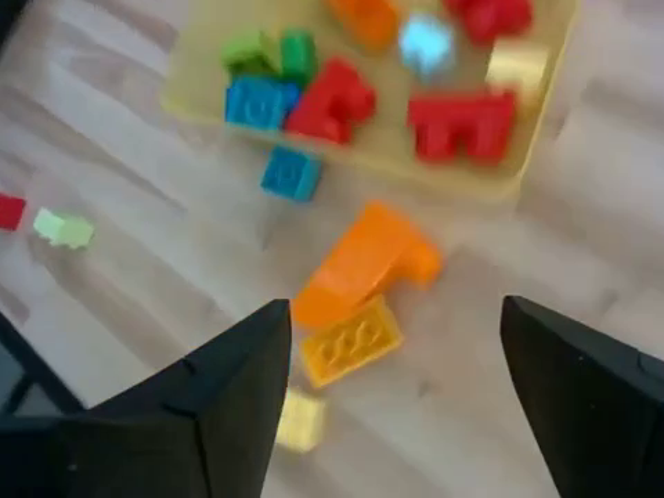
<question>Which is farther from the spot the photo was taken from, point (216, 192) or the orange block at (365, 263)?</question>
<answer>point (216, 192)</answer>
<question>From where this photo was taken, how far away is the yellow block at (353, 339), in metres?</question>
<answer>0.286</answer>
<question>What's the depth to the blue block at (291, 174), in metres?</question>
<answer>0.325</answer>
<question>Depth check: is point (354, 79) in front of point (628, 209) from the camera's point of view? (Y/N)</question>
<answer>N.</answer>
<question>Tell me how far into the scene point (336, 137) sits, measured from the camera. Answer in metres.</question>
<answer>0.310</answer>
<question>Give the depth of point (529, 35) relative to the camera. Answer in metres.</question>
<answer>0.291</answer>
